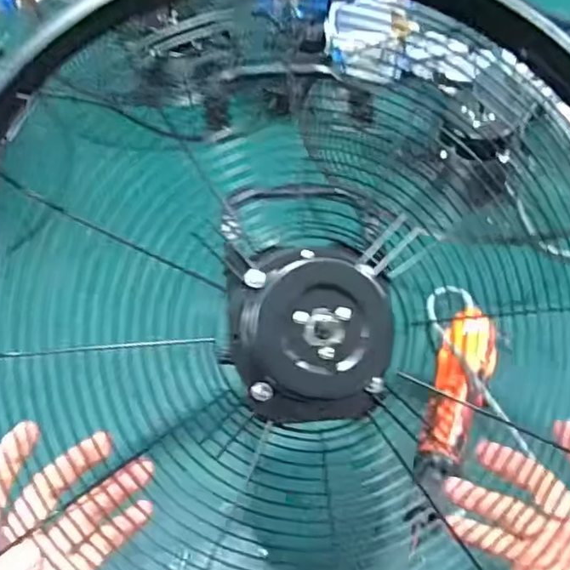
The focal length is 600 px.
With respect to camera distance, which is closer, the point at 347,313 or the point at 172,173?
the point at 347,313

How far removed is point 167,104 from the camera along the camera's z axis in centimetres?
40.3

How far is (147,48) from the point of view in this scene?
38.1 centimetres

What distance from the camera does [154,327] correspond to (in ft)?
1.259

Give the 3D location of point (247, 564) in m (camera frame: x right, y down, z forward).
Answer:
(-0.024, 0.175, 0.367)

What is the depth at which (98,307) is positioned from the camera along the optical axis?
1.240 feet

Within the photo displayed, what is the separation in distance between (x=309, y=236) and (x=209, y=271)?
73mm

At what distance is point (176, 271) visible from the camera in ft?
1.273

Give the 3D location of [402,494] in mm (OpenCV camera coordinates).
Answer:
(76, 137, 385)

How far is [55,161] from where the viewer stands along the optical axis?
0.368m

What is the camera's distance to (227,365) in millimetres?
387

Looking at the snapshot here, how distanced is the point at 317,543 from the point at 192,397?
122mm

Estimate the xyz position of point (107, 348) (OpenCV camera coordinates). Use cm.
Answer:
(-11.3, 4.1, 37.7)

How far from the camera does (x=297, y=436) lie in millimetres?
387

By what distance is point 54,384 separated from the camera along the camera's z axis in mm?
369

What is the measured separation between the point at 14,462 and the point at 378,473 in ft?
0.744

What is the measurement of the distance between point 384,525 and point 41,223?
0.946ft

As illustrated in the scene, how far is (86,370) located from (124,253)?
0.079m

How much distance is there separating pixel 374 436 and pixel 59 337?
0.212 m

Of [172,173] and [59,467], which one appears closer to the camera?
[59,467]
